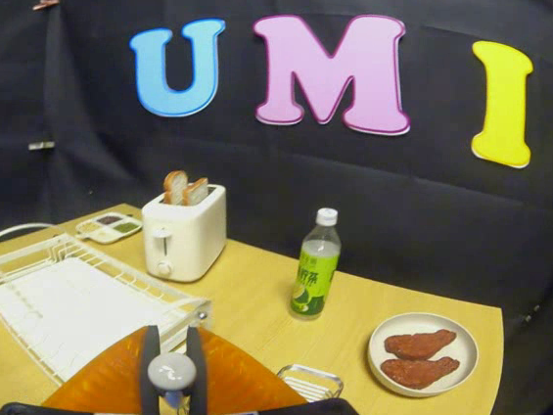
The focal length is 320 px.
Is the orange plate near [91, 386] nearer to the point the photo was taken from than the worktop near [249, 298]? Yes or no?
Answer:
yes
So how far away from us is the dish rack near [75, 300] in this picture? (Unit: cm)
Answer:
It's 47 cm away.
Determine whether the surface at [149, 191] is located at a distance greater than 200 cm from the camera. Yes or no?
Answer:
no
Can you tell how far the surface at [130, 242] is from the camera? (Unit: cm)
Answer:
I'd say 72 cm.
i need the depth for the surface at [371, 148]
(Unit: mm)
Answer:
Close to 667 mm.
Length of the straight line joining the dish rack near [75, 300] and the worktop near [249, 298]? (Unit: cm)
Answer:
Approximately 31 cm.
